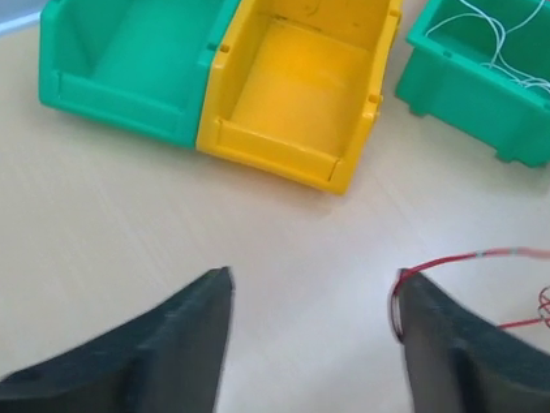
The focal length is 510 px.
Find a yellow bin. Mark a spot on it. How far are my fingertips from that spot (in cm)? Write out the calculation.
Where the fingertips would meet: at (313, 277), depth ≈ 14.9 cm
Yellow bin: at (293, 94), depth ≈ 45.0 cm
Forward = object depth - fingertip depth = 45.0 - 14.9 = 30.1 cm
Right of the fingertips ≈ -2.9 cm
Down from the fingertips ≈ -12.9 cm
Total distance = sqrt(forward^2 + right^2 + down^2) = sqrt(30.1^2 + (-2.9)^2 + (-12.9)^2) = 32.9 cm
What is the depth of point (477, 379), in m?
0.071
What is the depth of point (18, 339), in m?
0.340
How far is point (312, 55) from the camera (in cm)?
47.0
